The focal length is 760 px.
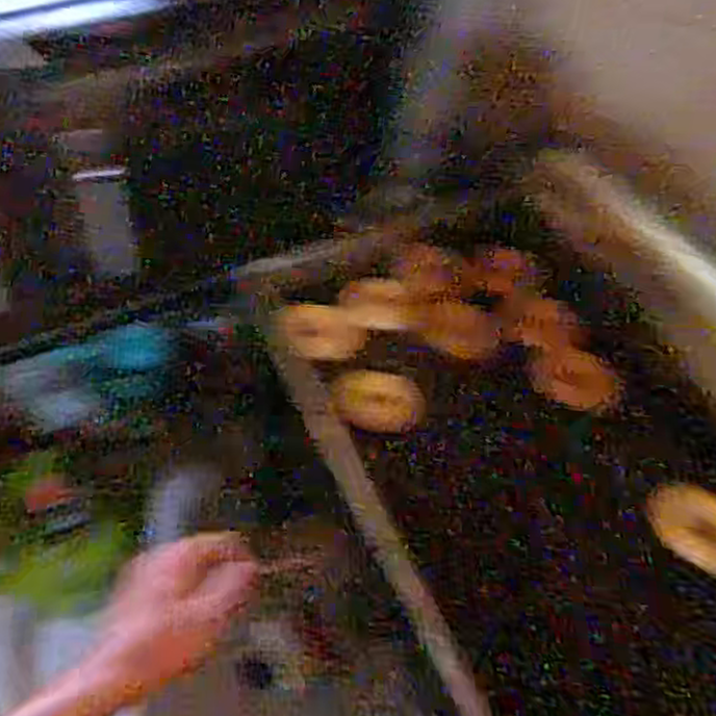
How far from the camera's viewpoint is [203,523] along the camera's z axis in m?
1.038

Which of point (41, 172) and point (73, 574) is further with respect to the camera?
point (73, 574)

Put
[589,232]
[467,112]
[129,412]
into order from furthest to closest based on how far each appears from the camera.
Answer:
[129,412], [467,112], [589,232]

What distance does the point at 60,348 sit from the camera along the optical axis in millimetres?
1034

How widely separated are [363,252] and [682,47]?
42.4 cm

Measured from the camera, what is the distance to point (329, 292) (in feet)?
3.220

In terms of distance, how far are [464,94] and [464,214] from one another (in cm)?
15.2

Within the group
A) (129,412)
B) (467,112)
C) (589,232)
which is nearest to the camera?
(589,232)

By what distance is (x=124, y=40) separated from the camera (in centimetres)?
90.8

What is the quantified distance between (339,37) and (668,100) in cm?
42.9

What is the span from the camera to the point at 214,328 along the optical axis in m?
1.026

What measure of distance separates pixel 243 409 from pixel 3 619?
47.4 cm

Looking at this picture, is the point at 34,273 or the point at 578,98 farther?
the point at 34,273

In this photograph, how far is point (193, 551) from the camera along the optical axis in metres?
1.029

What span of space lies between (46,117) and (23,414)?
409mm

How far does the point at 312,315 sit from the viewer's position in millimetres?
994

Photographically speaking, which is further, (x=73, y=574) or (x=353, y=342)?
(x=73, y=574)

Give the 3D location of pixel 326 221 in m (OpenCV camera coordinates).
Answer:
(-0.042, -0.186, 0.988)

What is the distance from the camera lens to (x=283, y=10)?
3.110 ft

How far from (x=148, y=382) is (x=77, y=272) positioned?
0.180 meters

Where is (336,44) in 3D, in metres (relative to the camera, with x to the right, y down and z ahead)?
(-0.027, -0.419, 0.954)

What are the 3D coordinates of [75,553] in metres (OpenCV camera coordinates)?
(-0.398, 0.266, 1.092)

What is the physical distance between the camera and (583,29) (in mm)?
840
